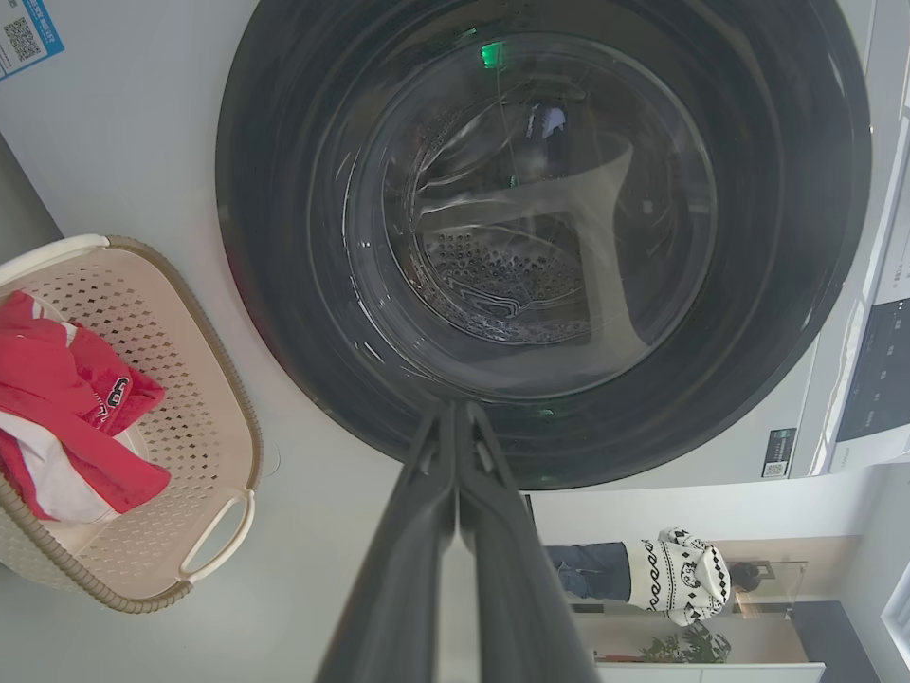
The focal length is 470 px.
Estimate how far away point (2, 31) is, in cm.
31.3
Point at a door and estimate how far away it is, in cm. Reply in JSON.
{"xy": [295, 314], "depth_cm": 37.8}
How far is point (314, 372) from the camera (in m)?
0.40
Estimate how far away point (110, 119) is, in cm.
34.0
